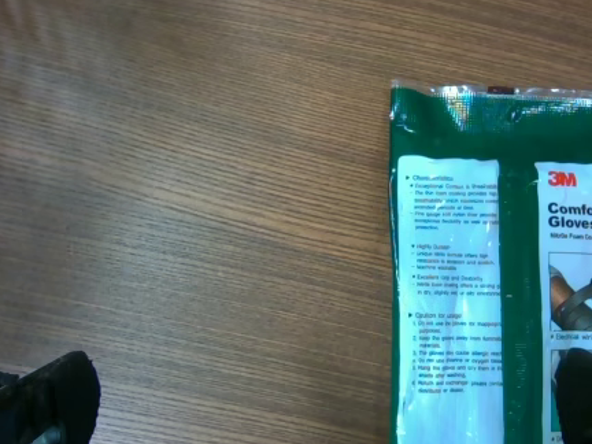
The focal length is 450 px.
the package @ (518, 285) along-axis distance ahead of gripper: 11.3 cm.
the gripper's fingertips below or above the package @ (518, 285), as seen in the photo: Below.
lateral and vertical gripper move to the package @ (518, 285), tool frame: 9.4 cm right / 5.4 cm down.
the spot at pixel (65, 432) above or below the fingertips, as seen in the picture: Below.
